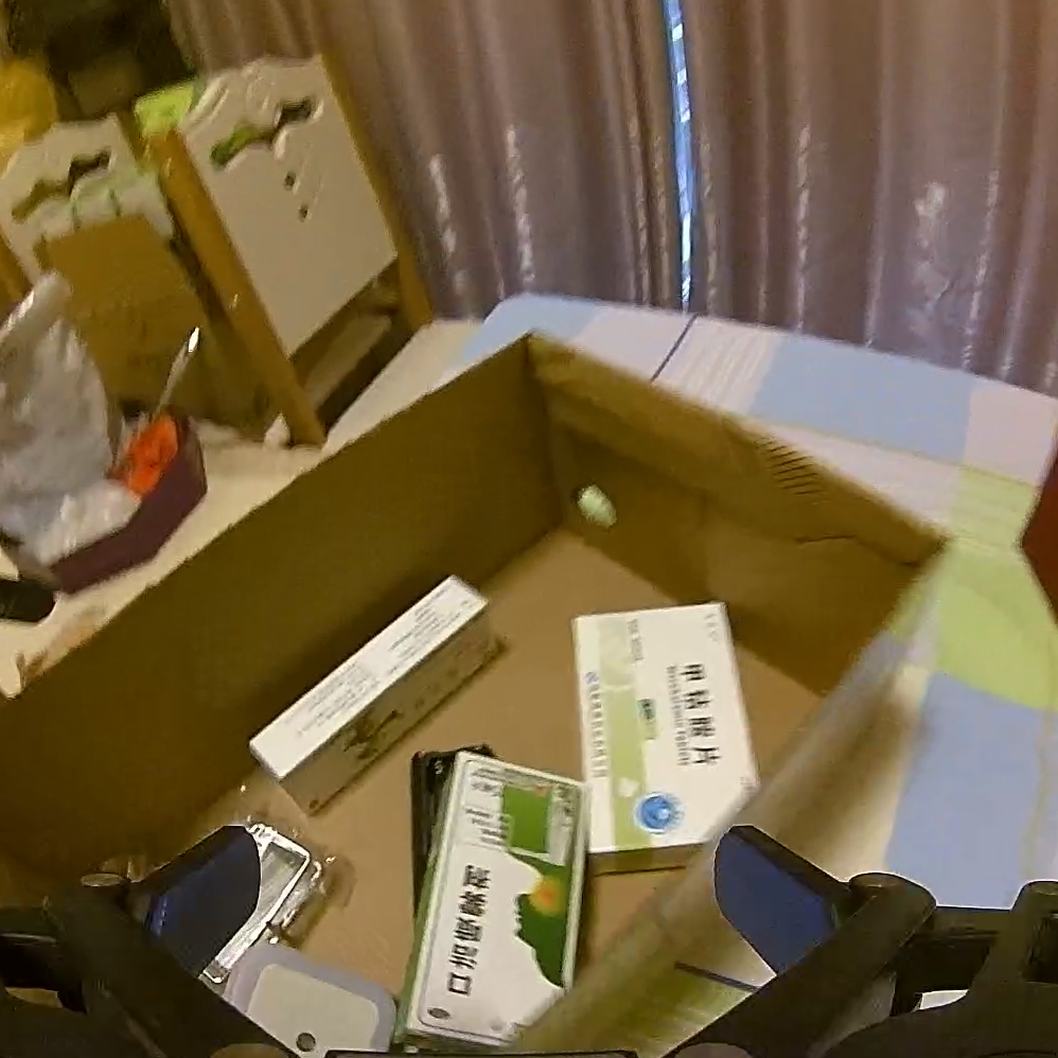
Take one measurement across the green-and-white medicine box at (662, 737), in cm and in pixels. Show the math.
Actual size ≈ 7.1 cm
Edge pixels: (583, 744), (748, 730)
Size in pixels = √((748 − 583)² + (744 − 730)²) = 166 px
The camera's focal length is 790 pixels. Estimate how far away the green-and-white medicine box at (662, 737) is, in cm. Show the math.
Distance from the camera = focal length × actual size ÷ size in pixels = 790 × 7.1 ÷ 166 = 33.8 cm
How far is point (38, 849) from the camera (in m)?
0.30
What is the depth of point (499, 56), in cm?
113.4
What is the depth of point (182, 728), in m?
0.33
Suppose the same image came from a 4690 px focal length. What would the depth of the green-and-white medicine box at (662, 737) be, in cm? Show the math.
Distance from the camera = focal length × actual size ÷ size in pixels = 4690 × 7.1 ÷ 166 = 200.6 cm
